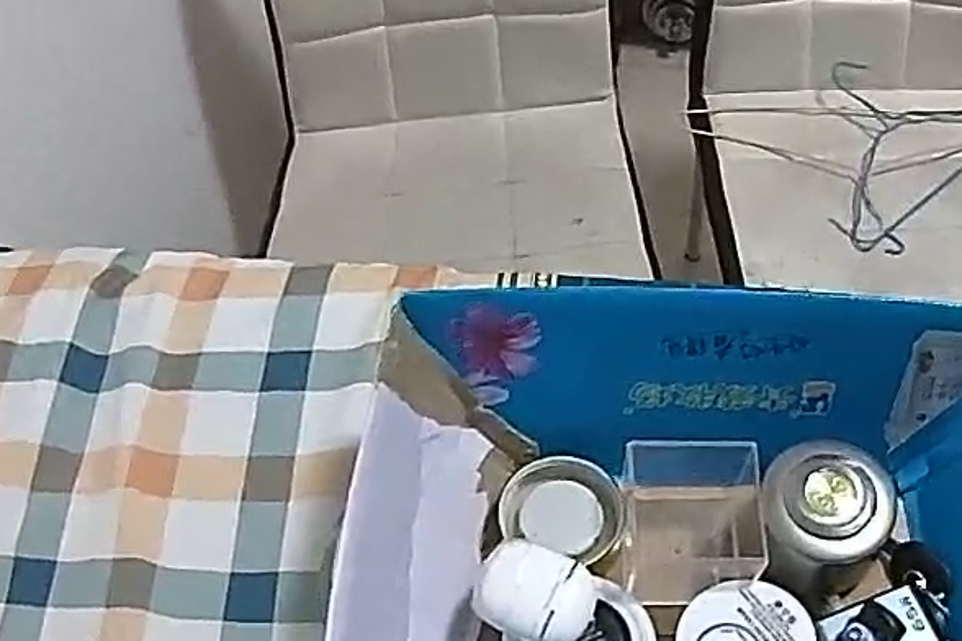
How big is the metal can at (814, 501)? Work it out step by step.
Physical span ≈ 6.7 cm
Edges: (781, 455), (860, 566)
Span in the image = sqrt((860 - 781)^2 + (566 - 455)^2) = 136 px
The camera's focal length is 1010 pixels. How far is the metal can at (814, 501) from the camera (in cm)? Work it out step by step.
Distance from the camera = focal length * physical span / span in the image = 1010 * 6.7 / 136 = 49.8 cm
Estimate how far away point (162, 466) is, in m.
0.543
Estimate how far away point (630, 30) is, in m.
1.889
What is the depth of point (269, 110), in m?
1.392
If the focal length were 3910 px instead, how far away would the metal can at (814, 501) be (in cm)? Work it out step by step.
Distance from the camera = focal length * physical span / span in the image = 3910 * 6.7 / 136 = 192.6 cm
